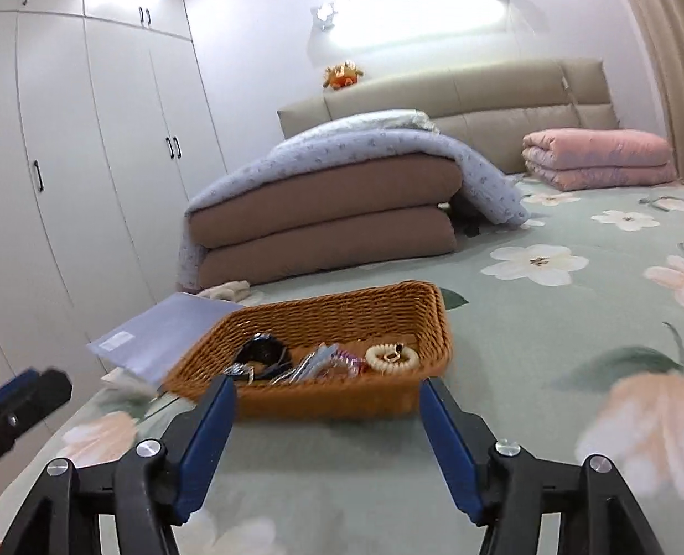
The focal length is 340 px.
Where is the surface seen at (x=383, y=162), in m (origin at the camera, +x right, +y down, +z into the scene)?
(0.086, -0.239, 0.674)

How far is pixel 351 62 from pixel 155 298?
1.62 metres

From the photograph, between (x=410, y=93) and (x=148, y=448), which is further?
(x=410, y=93)

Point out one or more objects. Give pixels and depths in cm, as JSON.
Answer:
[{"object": "bed", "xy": [580, 345], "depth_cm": 29.4}]

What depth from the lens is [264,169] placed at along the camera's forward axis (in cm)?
70.4

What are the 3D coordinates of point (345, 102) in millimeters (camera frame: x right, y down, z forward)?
(23, -914, 1609)

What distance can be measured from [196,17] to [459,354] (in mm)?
2608

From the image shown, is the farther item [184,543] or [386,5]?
[386,5]

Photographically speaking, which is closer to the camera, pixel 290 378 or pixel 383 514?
pixel 383 514

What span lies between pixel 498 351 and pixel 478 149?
4.792 ft

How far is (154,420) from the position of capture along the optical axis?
350 mm

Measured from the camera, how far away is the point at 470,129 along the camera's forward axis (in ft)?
4.89

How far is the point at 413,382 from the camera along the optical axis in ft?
0.79

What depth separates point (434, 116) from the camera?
60.42 inches

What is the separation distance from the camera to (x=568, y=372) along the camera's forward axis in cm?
26.6

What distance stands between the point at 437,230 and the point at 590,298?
35.2cm

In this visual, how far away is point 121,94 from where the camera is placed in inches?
48.07

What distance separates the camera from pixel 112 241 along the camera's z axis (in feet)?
3.85
